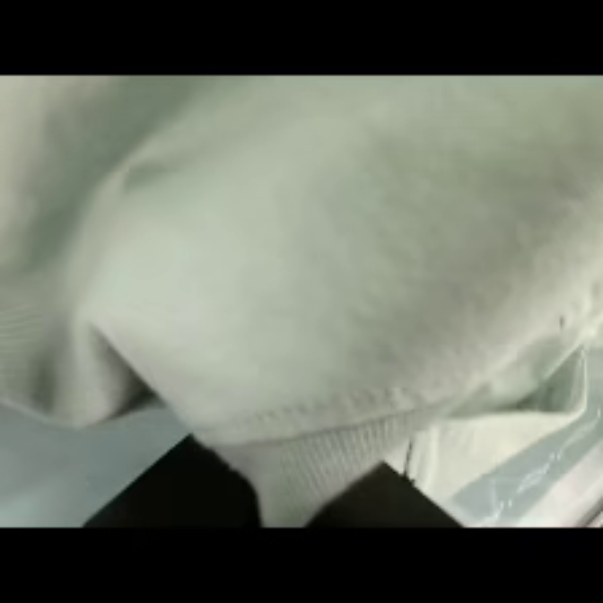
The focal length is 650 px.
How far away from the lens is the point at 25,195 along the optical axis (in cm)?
11.9

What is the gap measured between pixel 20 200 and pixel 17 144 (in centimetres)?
1.0

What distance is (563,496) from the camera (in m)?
0.305

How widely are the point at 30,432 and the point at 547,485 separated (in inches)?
9.37

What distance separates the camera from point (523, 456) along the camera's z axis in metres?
0.268

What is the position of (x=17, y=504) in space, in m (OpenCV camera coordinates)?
(-0.058, 0.043, 0.144)

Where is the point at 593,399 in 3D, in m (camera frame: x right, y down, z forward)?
(0.138, 0.039, 0.285)

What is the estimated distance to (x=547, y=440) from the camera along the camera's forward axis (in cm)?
27.2

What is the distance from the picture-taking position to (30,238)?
12.2 cm

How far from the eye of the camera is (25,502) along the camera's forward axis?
0.474ft

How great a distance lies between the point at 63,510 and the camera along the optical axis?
0.150 metres

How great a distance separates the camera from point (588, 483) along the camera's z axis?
315 millimetres

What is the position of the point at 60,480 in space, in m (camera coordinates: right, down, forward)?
(-0.050, 0.038, 0.147)

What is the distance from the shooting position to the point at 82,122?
12.0cm
